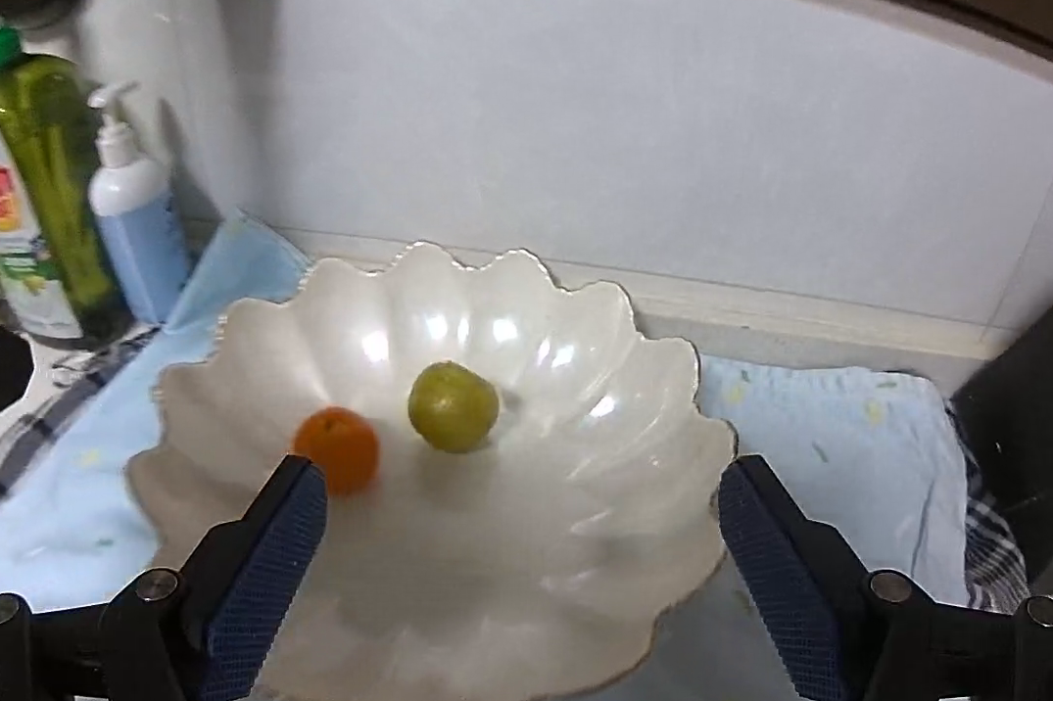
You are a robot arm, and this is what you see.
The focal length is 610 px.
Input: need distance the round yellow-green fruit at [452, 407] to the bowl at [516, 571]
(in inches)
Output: ~3.5 inches
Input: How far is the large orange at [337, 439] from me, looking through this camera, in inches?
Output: ~11.3 inches
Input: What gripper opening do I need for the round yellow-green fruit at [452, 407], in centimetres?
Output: ~4.7 centimetres
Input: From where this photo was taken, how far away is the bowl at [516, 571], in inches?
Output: ~10.5 inches
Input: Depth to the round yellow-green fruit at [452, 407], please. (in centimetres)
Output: ~30.6 centimetres
